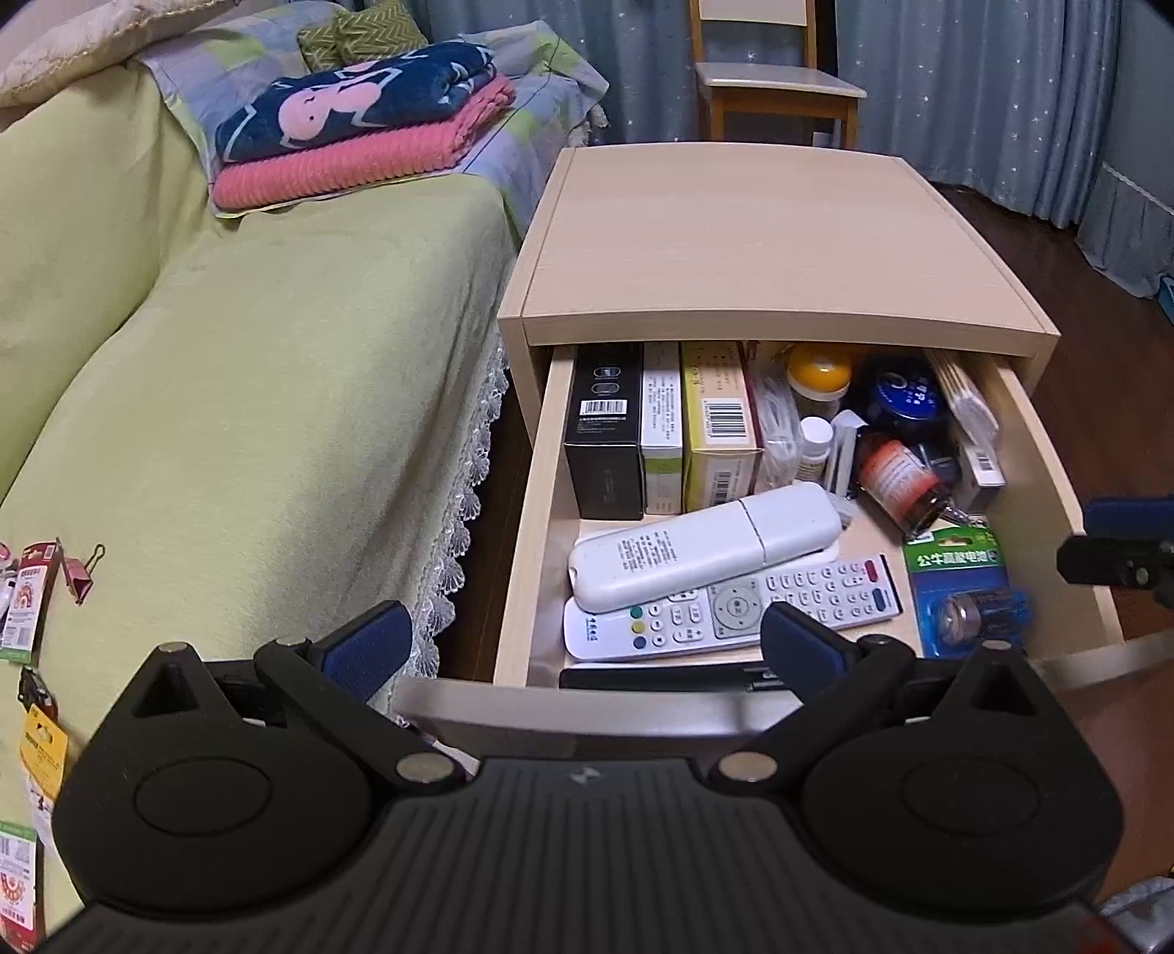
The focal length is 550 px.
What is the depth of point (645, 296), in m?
0.326
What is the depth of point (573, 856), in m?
0.047
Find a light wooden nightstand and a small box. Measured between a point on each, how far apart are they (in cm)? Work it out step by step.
Light wooden nightstand: pixel (666, 240), depth ~ 36.8 cm
Small box: pixel (601, 439), depth ~ 32.2 cm
Offset in the image plane ~ 15.6 cm
Depth offset = 36.8 - 32.2 = 4.6 cm
Straight-line distance = sqrt(offset in the image plane**2 + depth offset**2) = sqrt(15.6**2 + 4.6**2) = 16.3 cm
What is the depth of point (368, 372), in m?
0.447
